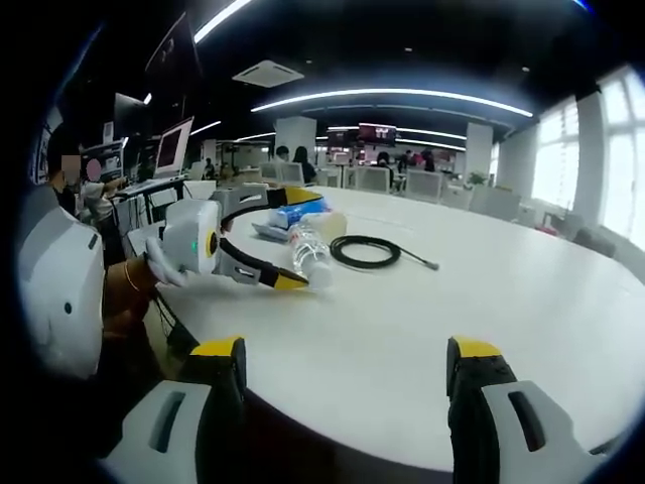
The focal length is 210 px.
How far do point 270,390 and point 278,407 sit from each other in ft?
0.06

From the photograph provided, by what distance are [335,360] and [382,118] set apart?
6.07m

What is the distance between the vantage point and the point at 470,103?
3.48m

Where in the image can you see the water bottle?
[310, 257]

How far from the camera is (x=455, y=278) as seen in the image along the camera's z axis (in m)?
0.34

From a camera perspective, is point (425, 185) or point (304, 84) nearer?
point (425, 185)

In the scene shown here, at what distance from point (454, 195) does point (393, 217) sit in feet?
8.66

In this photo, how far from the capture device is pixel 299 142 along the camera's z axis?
5.19 m

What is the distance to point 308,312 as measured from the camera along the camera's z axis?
0.25 metres

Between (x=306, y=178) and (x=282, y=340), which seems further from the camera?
(x=306, y=178)

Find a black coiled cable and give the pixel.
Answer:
(368,250)

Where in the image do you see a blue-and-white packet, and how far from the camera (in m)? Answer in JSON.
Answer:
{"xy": [292, 214], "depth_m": 0.475}

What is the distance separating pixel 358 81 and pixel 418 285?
4613 mm

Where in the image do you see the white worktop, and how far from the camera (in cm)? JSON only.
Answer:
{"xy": [484, 303], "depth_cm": 26.8}

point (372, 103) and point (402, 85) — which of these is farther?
point (372, 103)

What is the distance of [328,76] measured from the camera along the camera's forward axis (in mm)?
3276

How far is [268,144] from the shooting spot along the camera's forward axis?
16.400 ft

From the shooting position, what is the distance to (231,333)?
0.649ft

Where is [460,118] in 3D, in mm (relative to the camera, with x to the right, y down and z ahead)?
(3315, -3511, 4431)

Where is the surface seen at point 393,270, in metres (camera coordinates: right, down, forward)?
(0.093, 0.044, 0.360)

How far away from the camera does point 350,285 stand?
0.31 m
